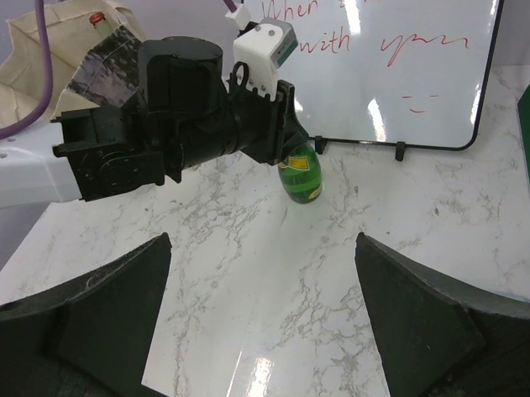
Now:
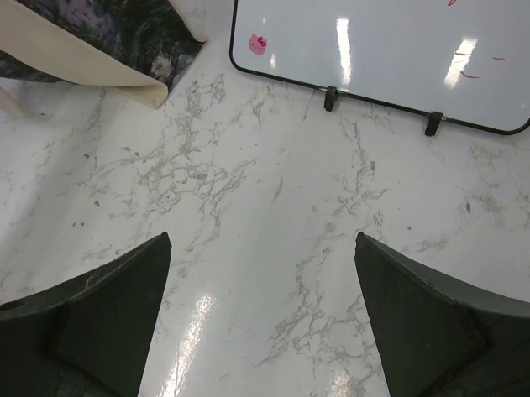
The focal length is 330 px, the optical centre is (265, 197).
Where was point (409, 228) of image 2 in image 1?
[388, 233]
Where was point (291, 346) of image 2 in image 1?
[297, 332]
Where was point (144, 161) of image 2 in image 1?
[186, 208]
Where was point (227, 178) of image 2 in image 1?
[245, 212]
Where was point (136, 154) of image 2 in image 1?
[180, 203]
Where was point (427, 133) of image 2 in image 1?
[397, 159]
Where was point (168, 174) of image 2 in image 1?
[203, 215]
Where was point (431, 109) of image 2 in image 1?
[396, 140]
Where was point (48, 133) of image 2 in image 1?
[120, 197]
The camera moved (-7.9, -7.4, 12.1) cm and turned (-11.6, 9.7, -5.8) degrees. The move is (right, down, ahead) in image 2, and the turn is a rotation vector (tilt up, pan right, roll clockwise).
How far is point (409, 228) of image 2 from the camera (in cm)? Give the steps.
Match in image 1: (388, 233)
Lens distortion: small
Without the rotation = (388, 233) rotated by (11.6, -9.7, 5.8) degrees = (326, 175)
Shift in x = 326 − 409 = -83 px
Pixels from centre = 326 − 265 = 61 px
Depth = (focal length × move right − pixels from centre × move ahead) / shift = (330 × (-7.9) − 61 × 12.1) / (-83) = (-2607 − 738.1) / (-83) = -3345.1 / (-83) = 40.3 cm
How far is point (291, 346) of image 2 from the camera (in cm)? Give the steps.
Match in image 1: (297, 332)
Lens distortion: small
Without the rotation = (297, 332) rotated by (11.6, -9.7, 5.8) degrees = (231, 259)
Shift in y = 259 − 346 = -87 px
Pixels from centre = 259 − 197 = 62 px
Depth = (focal length × move down − pixels from centre × move ahead) / shift = (330 × (-7.4) − 62 × 12.1) / (-87) = (-2442 − 750.2) / (-87) = -3192.2 / (-87) = 36.7 cm
